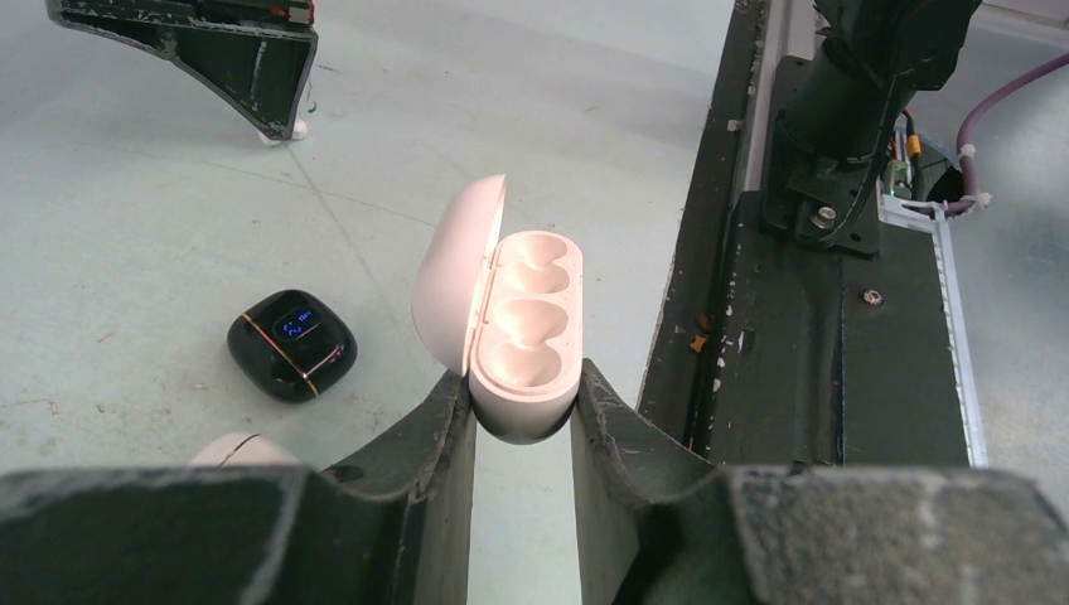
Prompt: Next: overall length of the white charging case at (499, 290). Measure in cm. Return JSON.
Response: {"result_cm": 6.3}

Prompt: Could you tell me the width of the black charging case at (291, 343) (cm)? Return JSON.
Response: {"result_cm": 4.3}

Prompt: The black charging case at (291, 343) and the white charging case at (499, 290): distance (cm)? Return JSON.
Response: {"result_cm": 14.2}

